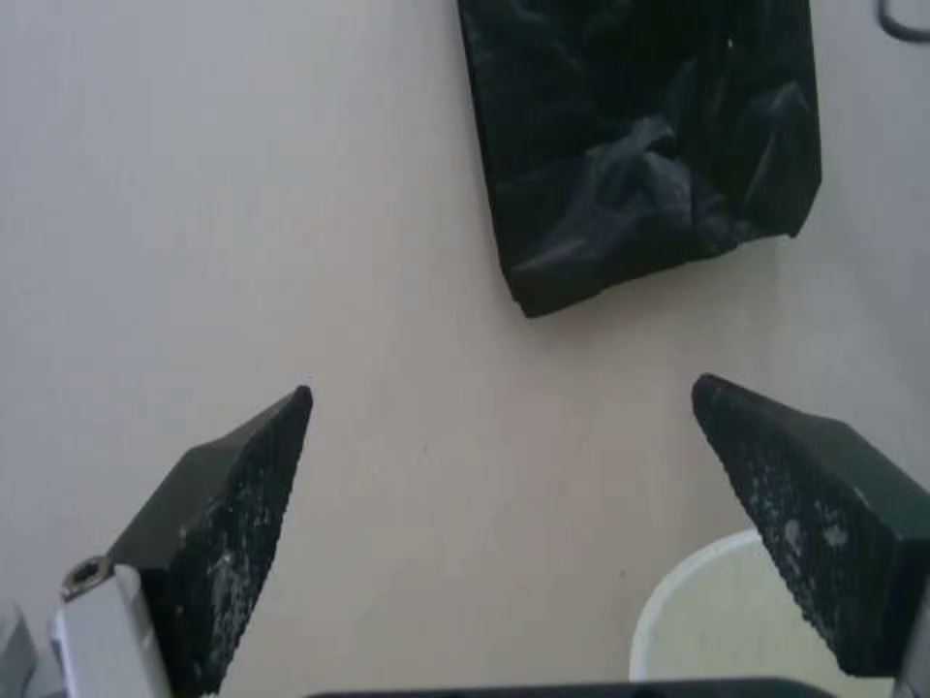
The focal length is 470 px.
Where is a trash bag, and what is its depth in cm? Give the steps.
Position in the image: (650, 129)
Edges: (483, 160), (817, 107)
Span in the image = √((817 − 483)² + (160 − 107)²) = 338 px
Physical span ≈ 30.4 cm
Depth = focal length × physical span / span in the image = 470 × 30.4 / 338 = 42.3 cm
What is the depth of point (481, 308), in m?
0.479
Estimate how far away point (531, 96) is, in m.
0.422
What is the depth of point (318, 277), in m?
0.465
